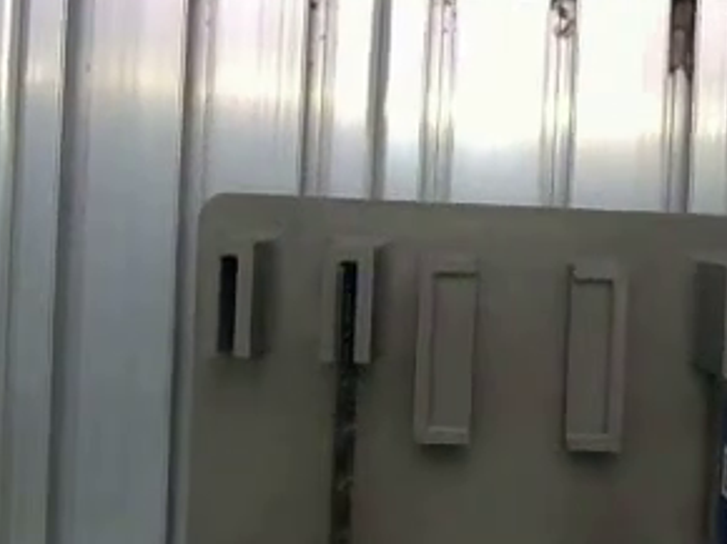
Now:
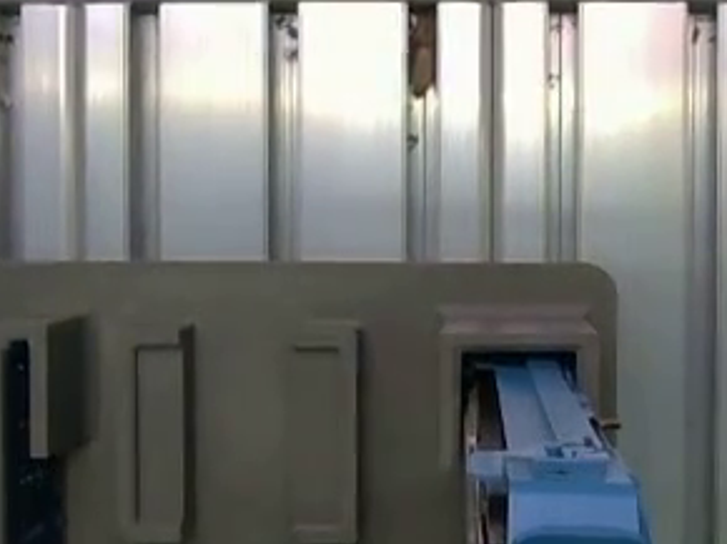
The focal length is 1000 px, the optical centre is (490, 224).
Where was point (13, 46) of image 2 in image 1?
[321, 12]
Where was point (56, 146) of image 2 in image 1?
[361, 100]
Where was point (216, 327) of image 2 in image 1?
[502, 261]
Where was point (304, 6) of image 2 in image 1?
out of view
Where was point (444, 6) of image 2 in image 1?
out of view
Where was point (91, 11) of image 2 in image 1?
out of view
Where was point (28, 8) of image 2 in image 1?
out of view
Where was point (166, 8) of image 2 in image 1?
out of view
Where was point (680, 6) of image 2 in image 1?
out of view
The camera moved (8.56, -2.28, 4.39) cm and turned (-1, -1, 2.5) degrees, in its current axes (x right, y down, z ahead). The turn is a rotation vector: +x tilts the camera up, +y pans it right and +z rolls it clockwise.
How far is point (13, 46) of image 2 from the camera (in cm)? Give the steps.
Match in image 1: (321, 12)
Lens distortion: small
Without the rotation = (321, 12) rotated by (1, 1, -2.5) degrees = (329, 2)
Shift in x = 329 − 13 = 316 px
Pixels from centre = 329 − 490 = -161 px
Depth = (focal length × move right − pixels from centre × move ahead) ÷ shift = (1000 × 8.56 − (-161) × 4.39) ÷ 316 = (8560 − (-706.79)) ÷ 316 = 9266.79 ÷ 316 = 29.3 cm
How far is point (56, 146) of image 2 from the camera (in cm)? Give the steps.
Match in image 1: (361, 100)
Lens distortion: small
Without the rotation = (361, 100) rotated by (1, 1, -2.5) degrees = (373, 88)
Shift in x = 373 − 56 = 317 px
Pixels from centre = 373 − 490 = -117 px
Depth = (focal length × move right − pixels from centre × move ahead) ÷ shift = (1000 × 8.56 − (-117) × 4.39) ÷ 317 = (8560 − (-513.63)) ÷ 317 = 9073.63 ÷ 317 = 28.6 cm
